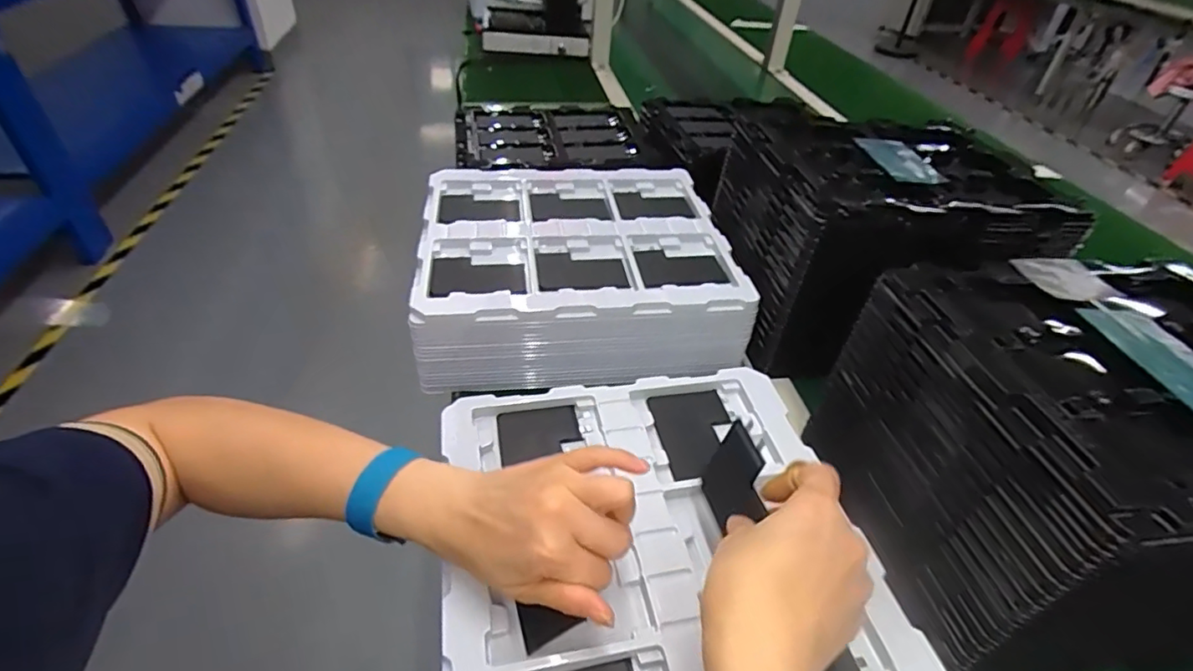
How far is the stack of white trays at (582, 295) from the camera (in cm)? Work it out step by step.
Opposite edges: (408, 297), (759, 297)
True size ~ 39.0 cm
Size in the image = 759 - 408 = 351 px
Focal length ~ 570 px
Distance = focal length * true size / size in the image = 570 * 39.0 / 351 = 63.3 cm
